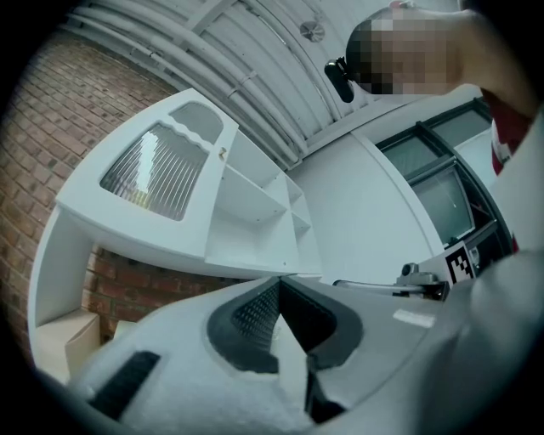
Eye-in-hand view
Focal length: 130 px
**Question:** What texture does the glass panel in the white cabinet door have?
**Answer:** The glass panel has a ribbed texture of parallel lines.

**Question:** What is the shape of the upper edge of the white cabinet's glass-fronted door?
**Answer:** Curved, like an arch

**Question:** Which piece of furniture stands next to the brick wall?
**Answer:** A white cabinet with shelves stands next to the brick wall.

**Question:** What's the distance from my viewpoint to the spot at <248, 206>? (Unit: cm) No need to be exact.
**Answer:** about 62 cm

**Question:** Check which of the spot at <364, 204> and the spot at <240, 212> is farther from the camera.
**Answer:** the spot at <364, 204>

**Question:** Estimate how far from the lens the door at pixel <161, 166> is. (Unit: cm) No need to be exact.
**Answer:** about 22 cm

